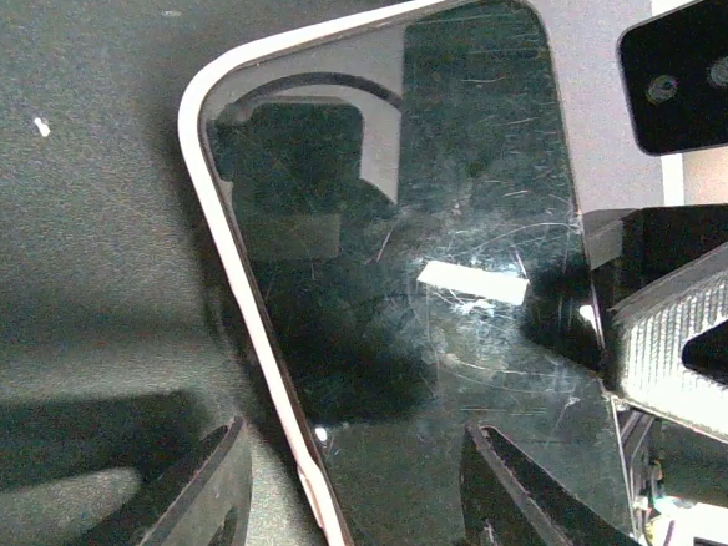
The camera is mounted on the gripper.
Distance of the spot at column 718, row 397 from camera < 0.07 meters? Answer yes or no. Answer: No
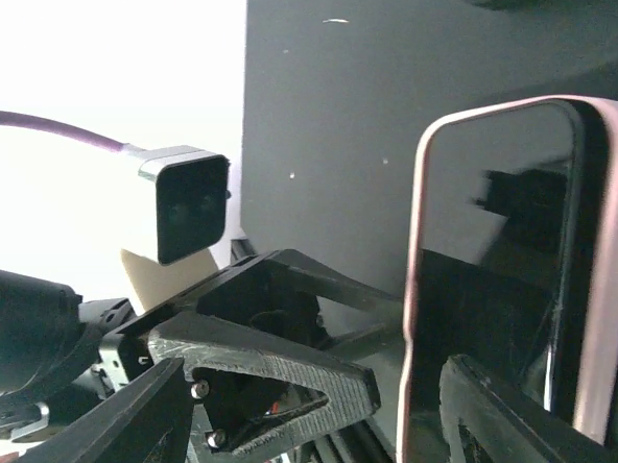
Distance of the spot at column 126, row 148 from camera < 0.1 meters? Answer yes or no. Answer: No
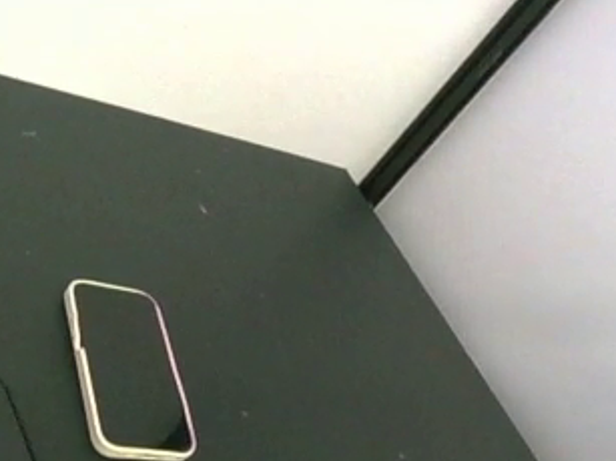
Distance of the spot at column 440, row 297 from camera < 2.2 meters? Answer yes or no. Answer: Yes
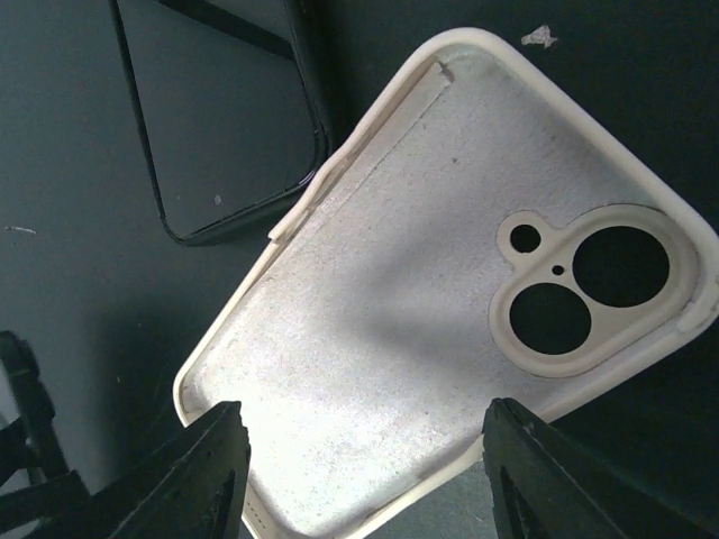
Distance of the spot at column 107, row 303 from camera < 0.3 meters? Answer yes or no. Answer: Yes
